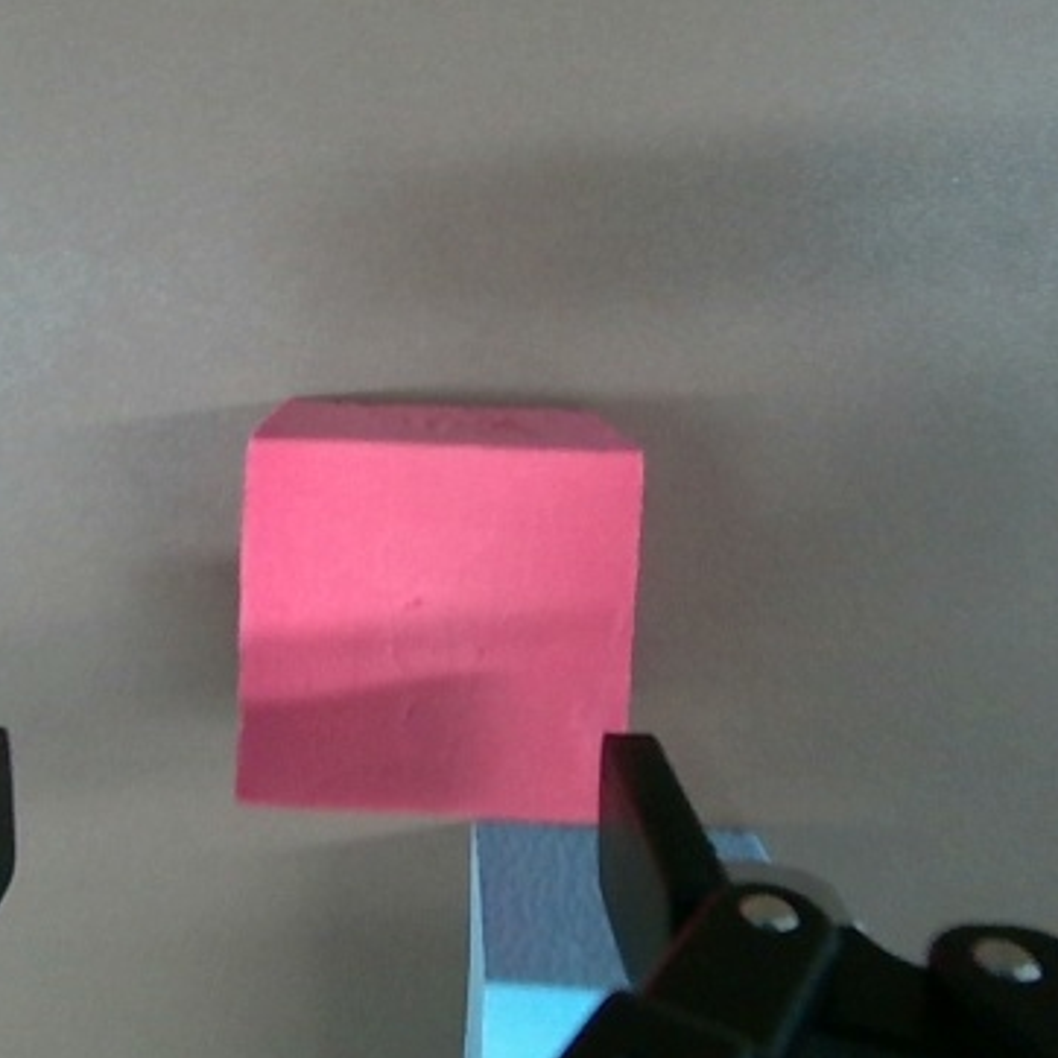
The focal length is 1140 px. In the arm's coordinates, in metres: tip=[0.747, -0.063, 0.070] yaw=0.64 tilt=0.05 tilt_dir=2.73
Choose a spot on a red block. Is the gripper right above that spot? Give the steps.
Red block: pixel (439, 606)
Spot straight below the gripper: (311, 771)
Error right in the picture ≈ 0.021 m
Error up in the picture ≈ 0.027 m
Picture right, in the arm's axes = (cos(yaw), sin(yaw)) = (cos(0.64), sin(0.64)) = (0.802, 0.597)
Picture up, in the arm's axes = (-sin(yaw), cos(yaw)) = (-0.597, 0.802)
Move = error right · picture right + error up · picture up = 0.021 · (0.802, 0.597) + 0.027 · (-0.597, 0.802) = (0.001, 0.034) m
Target = tip + move = (0.747, -0.063) + (0.001, 0.034) = (0.748, -0.029) m
Length of the move = √(0.001² + 0.034²) = 0.034 m
Lined up (within 0.02 m)? 0.034 ≥ 0.02, so no
